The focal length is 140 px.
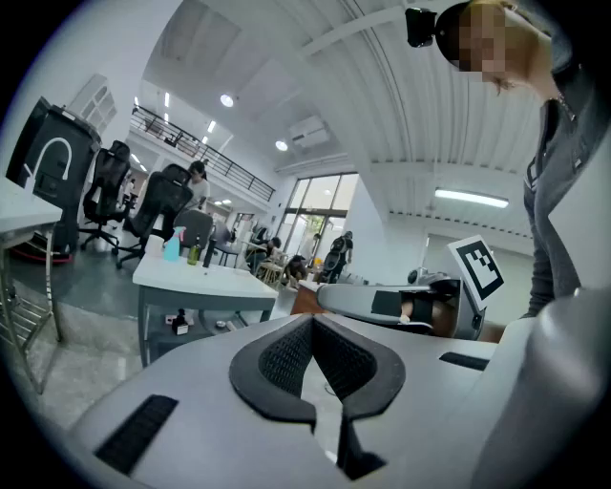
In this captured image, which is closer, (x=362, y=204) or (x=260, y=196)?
(x=362, y=204)

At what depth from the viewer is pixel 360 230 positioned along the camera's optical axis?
4003mm

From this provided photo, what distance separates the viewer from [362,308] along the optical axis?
0.11m

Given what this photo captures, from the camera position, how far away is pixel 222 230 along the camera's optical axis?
2.23 metres

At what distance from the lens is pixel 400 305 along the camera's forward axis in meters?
0.10

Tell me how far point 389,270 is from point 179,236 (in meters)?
3.79

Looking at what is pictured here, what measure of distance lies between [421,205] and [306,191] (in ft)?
15.36

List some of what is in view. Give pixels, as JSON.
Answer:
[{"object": "spray bottle", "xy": [172, 249]}]

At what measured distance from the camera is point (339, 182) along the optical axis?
5.37 m

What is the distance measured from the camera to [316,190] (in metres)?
5.94

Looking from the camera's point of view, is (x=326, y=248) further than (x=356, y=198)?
Yes

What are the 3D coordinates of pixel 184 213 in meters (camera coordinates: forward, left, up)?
(1.178, 1.267, 0.302)

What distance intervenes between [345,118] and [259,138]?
6113 millimetres

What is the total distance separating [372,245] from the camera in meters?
3.66

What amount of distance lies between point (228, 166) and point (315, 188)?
13.119 ft

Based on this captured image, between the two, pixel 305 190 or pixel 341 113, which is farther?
pixel 305 190

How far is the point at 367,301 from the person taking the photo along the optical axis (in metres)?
0.11

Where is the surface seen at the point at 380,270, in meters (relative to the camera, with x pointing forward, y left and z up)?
(3.368, -1.760, -0.691)
